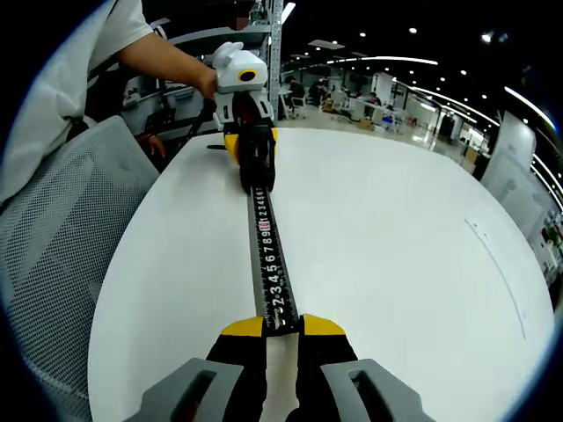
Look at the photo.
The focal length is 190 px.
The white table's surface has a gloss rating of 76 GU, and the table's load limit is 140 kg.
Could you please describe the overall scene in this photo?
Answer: A gripper with yellow-tipped fingers holds one end of a dark measuring tape with white numbers over a white table. At the far end of the tape, a person's hand holds another device with a white top and yellow parts. Behind the table is a large room with ceiling lights, desks and a metal shelf.
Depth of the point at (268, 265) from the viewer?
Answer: 150 millimetres
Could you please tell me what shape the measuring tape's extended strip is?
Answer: The extended strip is long, narrow and straight.
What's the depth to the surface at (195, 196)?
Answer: 248 millimetres
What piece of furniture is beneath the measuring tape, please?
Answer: A white table
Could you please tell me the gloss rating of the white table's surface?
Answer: The white table's surface has a gloss rating of 76 GU.
